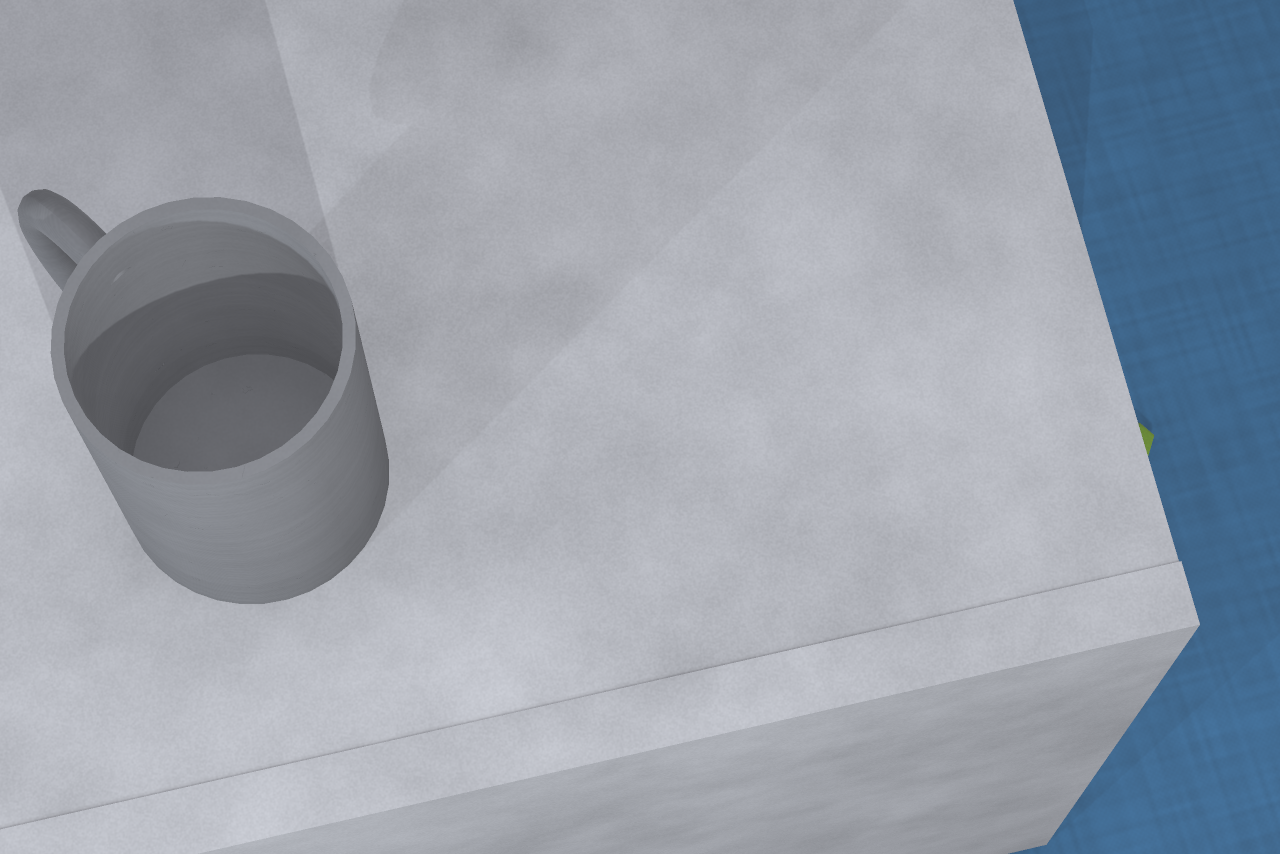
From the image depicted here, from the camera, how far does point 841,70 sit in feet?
2.813

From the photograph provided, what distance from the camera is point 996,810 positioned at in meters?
1.013

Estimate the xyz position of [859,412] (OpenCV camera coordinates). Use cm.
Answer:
(5.7, -0.4, 82.8)

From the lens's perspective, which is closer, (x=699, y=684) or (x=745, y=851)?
(x=699, y=684)

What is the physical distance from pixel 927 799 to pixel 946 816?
4.0 cm

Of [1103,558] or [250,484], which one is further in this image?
[1103,558]

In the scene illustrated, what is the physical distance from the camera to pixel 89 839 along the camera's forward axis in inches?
31.18

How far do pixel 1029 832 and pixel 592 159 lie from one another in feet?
1.109

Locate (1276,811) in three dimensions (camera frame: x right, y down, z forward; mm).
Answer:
(223, 135, 1111)

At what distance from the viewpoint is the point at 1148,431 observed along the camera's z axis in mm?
1143

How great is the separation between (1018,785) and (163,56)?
0.345 meters

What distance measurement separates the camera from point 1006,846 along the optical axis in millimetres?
1090

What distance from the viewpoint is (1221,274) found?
1.173 m

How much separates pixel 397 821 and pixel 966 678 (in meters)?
0.150

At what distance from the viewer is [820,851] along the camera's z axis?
1.009m

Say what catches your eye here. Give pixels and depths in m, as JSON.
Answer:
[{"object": "mug", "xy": [215, 387], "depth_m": 0.825}]

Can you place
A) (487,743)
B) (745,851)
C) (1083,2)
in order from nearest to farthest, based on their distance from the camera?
(487,743)
(745,851)
(1083,2)

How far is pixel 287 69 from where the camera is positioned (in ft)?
2.811
